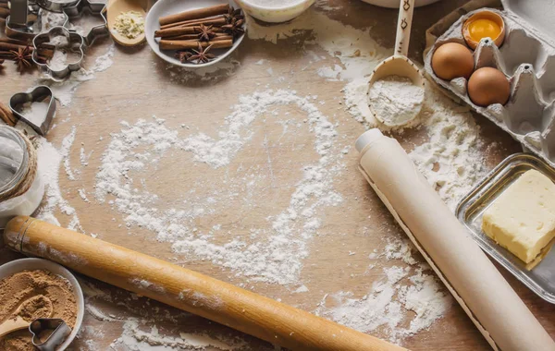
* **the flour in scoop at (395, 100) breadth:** 5.8 cm
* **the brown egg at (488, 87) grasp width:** 4.4 cm
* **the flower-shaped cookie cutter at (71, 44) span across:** 5.5 cm
